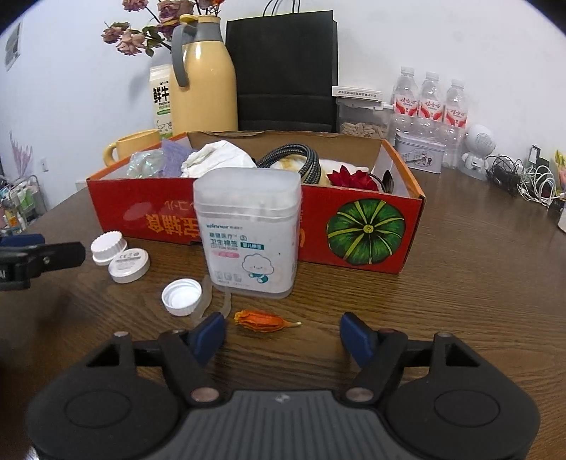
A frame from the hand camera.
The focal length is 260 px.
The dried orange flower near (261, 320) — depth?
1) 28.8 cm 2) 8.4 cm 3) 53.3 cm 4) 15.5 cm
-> 4)
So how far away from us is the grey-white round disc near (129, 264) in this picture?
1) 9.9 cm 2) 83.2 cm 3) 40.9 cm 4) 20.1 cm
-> 4)
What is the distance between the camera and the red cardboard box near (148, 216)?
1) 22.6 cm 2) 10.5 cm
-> 1)
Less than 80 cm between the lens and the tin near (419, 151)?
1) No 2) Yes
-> 2)
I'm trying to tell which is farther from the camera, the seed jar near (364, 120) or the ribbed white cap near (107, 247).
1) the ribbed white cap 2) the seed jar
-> 2)
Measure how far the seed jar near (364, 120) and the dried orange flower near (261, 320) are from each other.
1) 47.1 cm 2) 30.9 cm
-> 1)
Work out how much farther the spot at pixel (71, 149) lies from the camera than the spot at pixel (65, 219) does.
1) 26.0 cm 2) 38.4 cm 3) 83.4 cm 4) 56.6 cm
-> 4)
